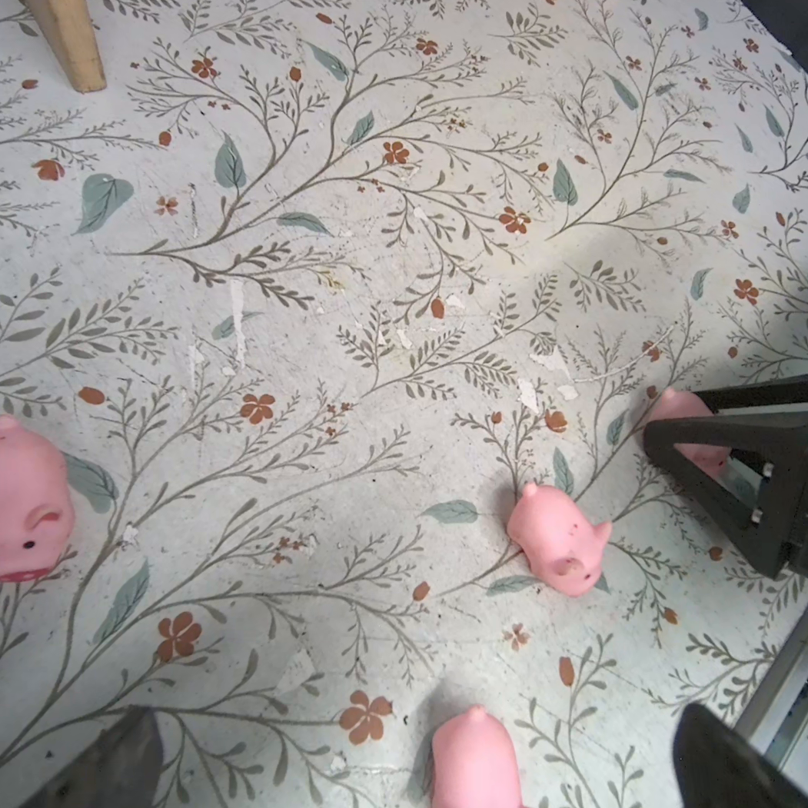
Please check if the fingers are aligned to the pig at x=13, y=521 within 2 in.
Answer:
No
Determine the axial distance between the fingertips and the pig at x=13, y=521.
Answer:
74 mm
